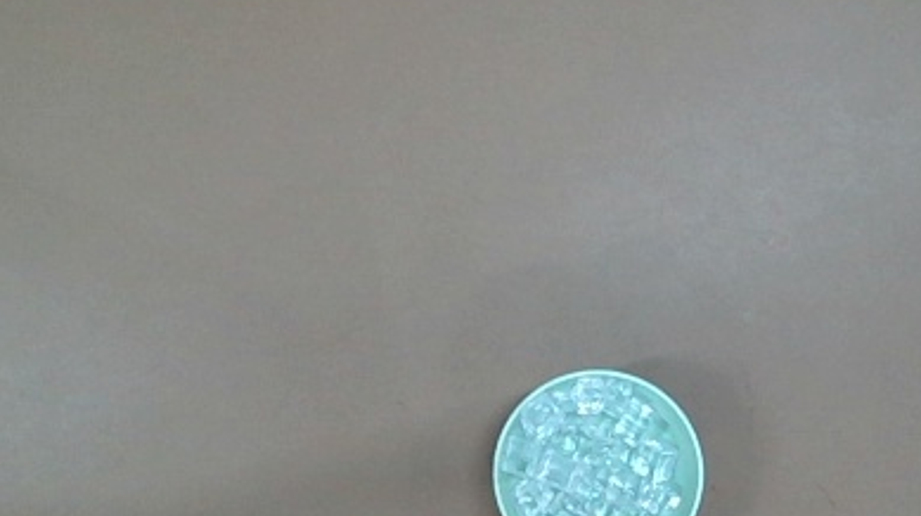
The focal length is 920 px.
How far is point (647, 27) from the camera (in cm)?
62.0
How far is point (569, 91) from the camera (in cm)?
62.5
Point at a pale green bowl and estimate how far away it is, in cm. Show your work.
Pixel: (510, 453)
Endpoints: (493, 474), (704, 474)
Size in pixels = 704 - 493 = 211 px
Actual size ≈ 13.6 cm
Depth = focal length × actual size / size in pixels = 920 × 13.6 / 211 = 59.3 cm
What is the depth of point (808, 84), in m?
0.616
